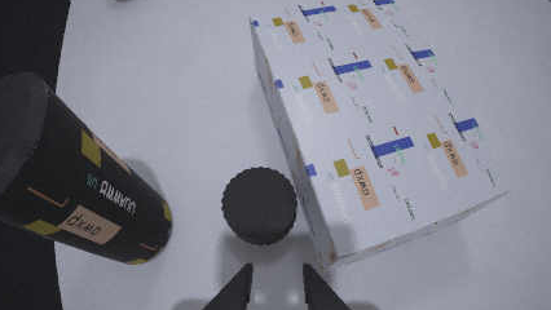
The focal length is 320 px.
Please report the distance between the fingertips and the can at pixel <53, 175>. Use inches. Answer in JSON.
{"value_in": 3.9}
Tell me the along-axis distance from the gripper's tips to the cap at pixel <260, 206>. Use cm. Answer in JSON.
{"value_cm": 4.7}
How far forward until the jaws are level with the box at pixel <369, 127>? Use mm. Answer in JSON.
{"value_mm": 35}
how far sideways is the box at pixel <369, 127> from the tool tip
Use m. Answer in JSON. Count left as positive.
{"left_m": -0.043}
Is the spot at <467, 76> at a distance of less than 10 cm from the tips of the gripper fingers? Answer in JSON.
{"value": false}
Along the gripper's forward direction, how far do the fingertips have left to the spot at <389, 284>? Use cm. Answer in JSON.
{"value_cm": 3.1}
